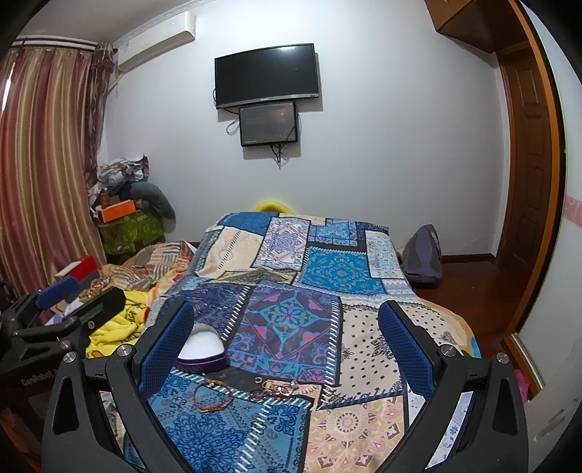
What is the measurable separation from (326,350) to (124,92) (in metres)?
2.535

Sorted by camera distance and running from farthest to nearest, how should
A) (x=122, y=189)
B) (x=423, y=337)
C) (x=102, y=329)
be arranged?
(x=122, y=189) → (x=102, y=329) → (x=423, y=337)

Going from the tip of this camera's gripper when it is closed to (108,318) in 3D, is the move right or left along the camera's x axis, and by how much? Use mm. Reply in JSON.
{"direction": "left", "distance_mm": 114}

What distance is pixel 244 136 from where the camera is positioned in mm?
1425

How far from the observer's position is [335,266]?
0.746m

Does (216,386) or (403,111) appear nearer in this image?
(216,386)

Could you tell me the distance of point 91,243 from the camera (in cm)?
137.0

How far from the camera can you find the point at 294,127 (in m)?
1.358

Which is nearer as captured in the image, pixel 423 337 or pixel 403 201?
pixel 423 337

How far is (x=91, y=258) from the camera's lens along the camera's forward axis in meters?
0.988

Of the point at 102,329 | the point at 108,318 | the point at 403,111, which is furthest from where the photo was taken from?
the point at 403,111

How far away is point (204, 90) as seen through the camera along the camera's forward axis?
137.5cm

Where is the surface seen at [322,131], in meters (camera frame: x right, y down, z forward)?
(0.269, -0.749, 1.408)

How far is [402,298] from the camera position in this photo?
49.3 cm

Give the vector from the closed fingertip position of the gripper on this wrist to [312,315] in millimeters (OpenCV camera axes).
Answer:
(56, 112, 298)

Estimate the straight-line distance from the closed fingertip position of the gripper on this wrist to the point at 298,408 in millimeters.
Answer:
237

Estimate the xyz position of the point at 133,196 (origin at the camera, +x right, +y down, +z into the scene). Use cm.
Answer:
(-115.7, -34.2, 143.2)

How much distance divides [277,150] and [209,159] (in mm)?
533

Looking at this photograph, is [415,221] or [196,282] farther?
[415,221]

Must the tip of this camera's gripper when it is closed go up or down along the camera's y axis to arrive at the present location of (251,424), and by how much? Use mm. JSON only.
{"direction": "down", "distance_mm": 208}

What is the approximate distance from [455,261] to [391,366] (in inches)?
76.30

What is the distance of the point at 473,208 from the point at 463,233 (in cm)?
23.6

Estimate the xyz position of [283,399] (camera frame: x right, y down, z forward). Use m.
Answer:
(0.000, 0.233, 0.270)

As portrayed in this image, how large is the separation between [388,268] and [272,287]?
1.443 feet

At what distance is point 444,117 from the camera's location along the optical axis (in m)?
1.181

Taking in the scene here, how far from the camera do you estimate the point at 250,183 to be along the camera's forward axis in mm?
1625

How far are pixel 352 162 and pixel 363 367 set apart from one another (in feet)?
4.660
